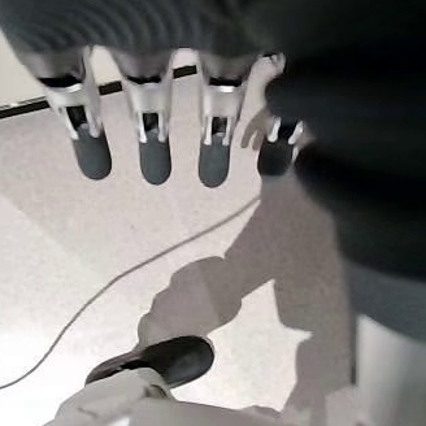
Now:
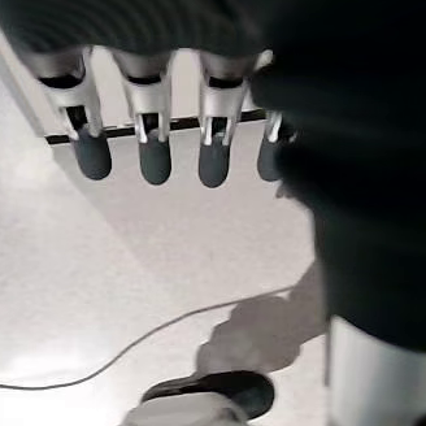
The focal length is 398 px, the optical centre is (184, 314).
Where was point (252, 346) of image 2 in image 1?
[188, 310]
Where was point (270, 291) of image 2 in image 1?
[198, 256]
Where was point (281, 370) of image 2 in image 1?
[218, 329]
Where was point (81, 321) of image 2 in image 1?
[11, 316]
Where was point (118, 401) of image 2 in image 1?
[64, 389]
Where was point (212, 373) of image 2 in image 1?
[152, 344]
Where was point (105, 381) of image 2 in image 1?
[47, 371]
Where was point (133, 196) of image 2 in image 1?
[43, 179]
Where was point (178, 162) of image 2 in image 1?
hidden
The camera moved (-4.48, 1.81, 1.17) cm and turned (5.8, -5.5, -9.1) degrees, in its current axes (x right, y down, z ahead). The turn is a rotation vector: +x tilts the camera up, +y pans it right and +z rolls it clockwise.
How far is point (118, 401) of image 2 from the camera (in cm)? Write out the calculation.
In image 1: (64, 389)
Lens distortion: small
Corrected for the turn = (64, 389) rotated by (-5.8, 5.5, 9.1) degrees = (89, 412)
Parallax in x = 89 − 118 = -29 px
Pixels from centre = 89 − 184 = -95 px
Depth = (focal length × move right − pixels from centre × move ahead) / parallax = (398 × (-4.48) − (-95) × 1.17) / (-29) = (-1783.04 − (-111.15)) / (-29) = -1671.89 / (-29) = 57.7 cm
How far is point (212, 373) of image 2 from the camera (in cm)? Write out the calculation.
In image 1: (152, 344)
Lens distortion: small
Corrected for the turn = (152, 344) rotated by (-5.8, 5.5, 9.1) degrees = (182, 382)
Parallax in x = 182 − 212 = -30 px
Pixels from centre = 182 − 184 = -2 px
Depth = (focal length × move right − pixels from centre × move ahead) / parallax = (398 × (-4.48) − (-2) × 1.17) / (-30) = (-1783.04 − (-2.34)) / (-30) = -1780.7 / (-30) = 59.4 cm
